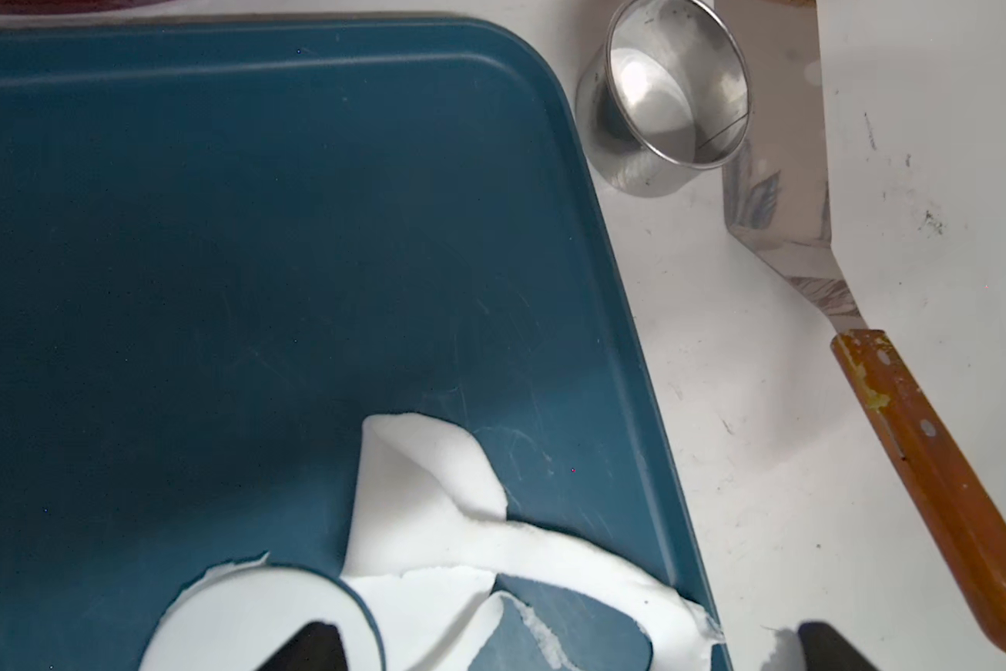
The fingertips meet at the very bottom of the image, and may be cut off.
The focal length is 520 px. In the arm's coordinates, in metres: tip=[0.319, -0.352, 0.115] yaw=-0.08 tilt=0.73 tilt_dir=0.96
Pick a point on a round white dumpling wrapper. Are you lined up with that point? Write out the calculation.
Round white dumpling wrapper: at (225, 642)
Where the gripper would land if lowered straight down: (466, 547)
Offset right in the image ~ -0.068 m
Offset up in the image ~ -0.019 m
Image right, in the arm's axes = (cos(yaw), sin(yaw)) = (cos(-0.08), sin(-0.08)) = (0.997, -0.080)
Image up, in the arm's axes = (-sin(yaw), cos(yaw)) = (0.080, 0.997)
Move = offset right * image right + offset up * image up = -0.068 * (0.997, -0.080) + (-0.019) * (0.080, 0.997) = (-0.069, -0.014) m
Goal = tip + move = (0.319, -0.352) + (-0.069, -0.014) = (0.250, -0.366) m
Distance to move = sqrt((-0.069)**2 + (-0.014)**2) = 0.070 m
Lined up (within 0.02 m)? 0.070 >= 0.02, so no
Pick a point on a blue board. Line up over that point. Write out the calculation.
Blue board: at (162, 256)
Where the gripper would land if lowered straight down: (466, 547)
Offset right in the image ~ -0.091 m
Offset up in the image ~ 0.085 m
Image right, in the arm's axes = (cos(yaw), sin(yaw)) = (cos(-0.08), sin(-0.08)) = (0.997, -0.080)
Image up, in the arm's axes = (-sin(yaw), cos(yaw)) = (0.080, 0.997)
Move = offset right * image right + offset up * image up = -0.091 * (0.997, -0.080) + 0.085 * (0.080, 0.997) = (-0.084, 0.092) m
Goal = tip + move = (0.319, -0.352) + (-0.084, 0.092) = (0.235, -0.260) m
Distance to move = sqrt((-0.084)**2 + 0.092**2) = 0.125 m
Already lined up (within 0.02 m)? 0.125 >= 0.02, so no
